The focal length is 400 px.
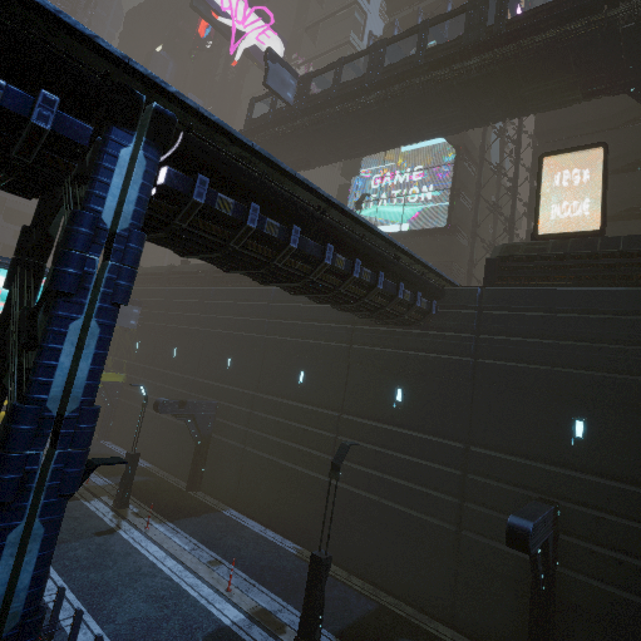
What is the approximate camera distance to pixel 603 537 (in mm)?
11703

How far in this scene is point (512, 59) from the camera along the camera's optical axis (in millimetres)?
17252

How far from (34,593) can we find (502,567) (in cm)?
1284

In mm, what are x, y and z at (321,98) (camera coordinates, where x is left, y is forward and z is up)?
(-116, 25062, 14465)

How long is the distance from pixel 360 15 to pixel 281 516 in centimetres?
5739

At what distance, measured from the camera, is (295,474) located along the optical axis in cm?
1969

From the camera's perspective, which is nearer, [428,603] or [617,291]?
[617,291]

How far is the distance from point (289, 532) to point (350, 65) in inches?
1090

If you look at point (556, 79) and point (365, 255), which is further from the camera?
point (556, 79)

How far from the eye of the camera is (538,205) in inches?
626

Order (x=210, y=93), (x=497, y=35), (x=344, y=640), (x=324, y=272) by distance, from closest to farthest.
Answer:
(x=324, y=272) < (x=344, y=640) < (x=497, y=35) < (x=210, y=93)

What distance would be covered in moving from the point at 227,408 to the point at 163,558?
28.2 ft

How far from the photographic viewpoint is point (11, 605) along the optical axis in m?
6.31

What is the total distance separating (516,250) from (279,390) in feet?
44.2

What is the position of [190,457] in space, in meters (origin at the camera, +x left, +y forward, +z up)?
(7.77, 25.54, -8.12)

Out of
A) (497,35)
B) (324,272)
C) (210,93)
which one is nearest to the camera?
(324,272)

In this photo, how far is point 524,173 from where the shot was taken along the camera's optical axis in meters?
69.4

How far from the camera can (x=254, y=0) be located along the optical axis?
2741 inches

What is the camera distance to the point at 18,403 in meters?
6.29

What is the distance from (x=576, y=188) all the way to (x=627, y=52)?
876 cm

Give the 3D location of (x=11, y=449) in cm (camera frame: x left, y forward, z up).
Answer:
(431, 612, -178)

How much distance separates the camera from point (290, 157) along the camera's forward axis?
1196 inches

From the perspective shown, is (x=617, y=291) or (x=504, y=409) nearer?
(x=617, y=291)
